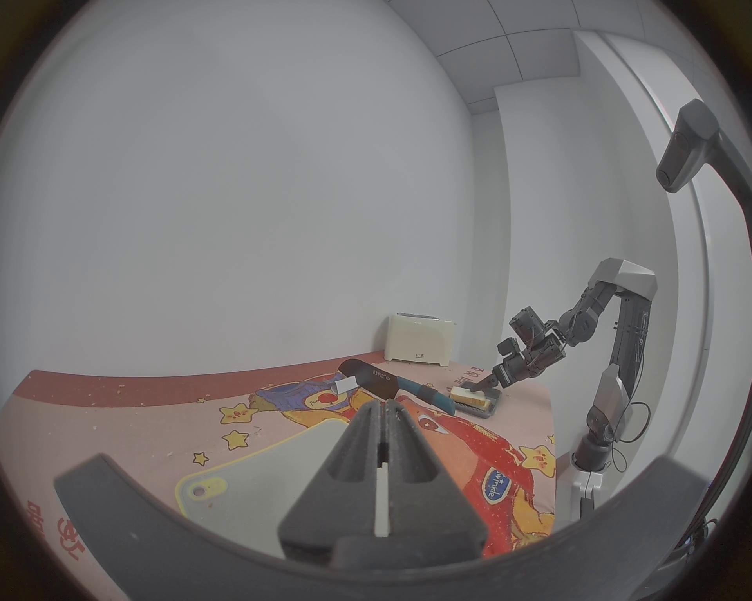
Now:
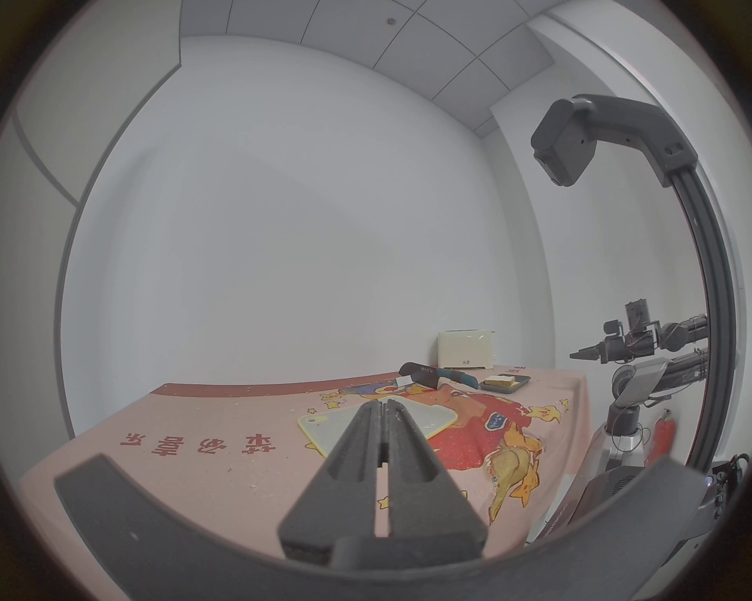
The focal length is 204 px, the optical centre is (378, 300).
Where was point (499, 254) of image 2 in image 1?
[464, 236]
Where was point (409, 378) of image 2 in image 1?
[353, 381]
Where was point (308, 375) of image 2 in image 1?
[212, 362]
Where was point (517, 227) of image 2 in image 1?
[486, 214]
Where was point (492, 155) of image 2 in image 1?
[480, 134]
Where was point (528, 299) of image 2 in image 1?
[480, 289]
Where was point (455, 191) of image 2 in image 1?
[437, 155]
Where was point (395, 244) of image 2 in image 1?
[357, 193]
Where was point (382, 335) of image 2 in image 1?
[320, 311]
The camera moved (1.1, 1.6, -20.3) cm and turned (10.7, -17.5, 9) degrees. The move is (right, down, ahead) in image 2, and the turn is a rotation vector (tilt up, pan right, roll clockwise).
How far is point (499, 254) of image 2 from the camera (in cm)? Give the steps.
In image 1: (464, 236)
Lens distortion: too large to triangulate
Depth ≈ 133.6 cm
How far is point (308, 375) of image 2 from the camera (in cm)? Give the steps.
In image 1: (212, 362)
Lens distortion: too large to triangulate
Depth ≈ 62.3 cm
